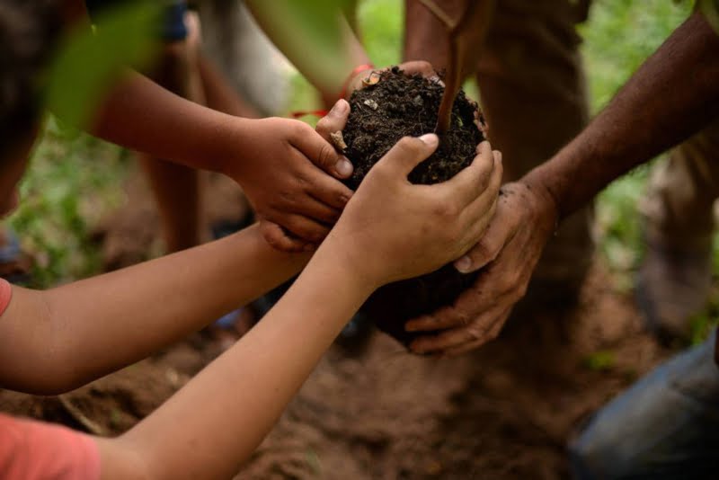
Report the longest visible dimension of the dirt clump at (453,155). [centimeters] About 21.0 cm.
